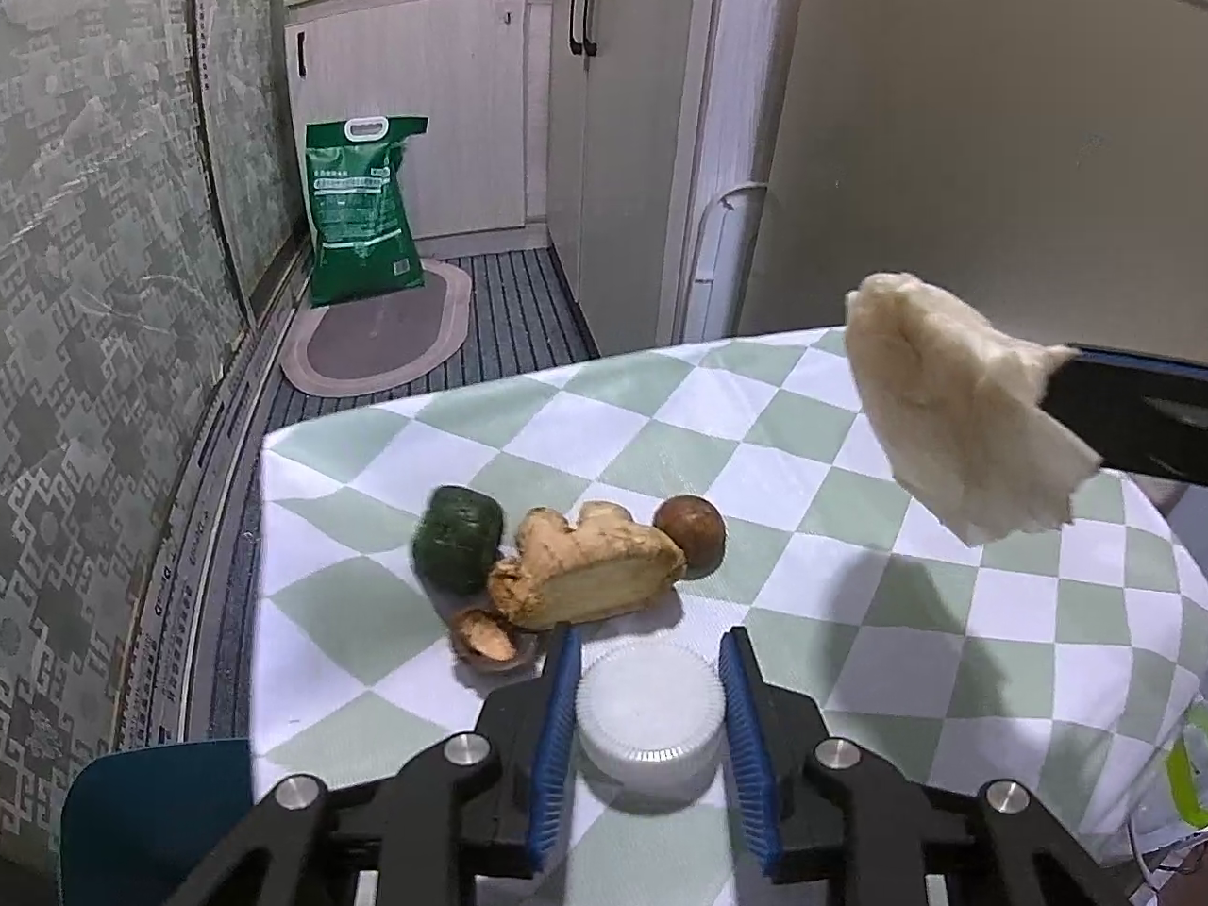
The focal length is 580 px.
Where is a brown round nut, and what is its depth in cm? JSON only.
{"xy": [689, 531], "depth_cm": 15.6}
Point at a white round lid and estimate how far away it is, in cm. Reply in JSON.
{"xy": [649, 715], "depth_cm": 10.5}
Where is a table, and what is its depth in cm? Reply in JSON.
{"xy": [889, 626], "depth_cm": 14.3}
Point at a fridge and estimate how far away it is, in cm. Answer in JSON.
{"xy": [1031, 154], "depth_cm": 19.4}
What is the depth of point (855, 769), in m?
0.074
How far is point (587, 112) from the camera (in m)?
0.746
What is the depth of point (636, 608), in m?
0.146
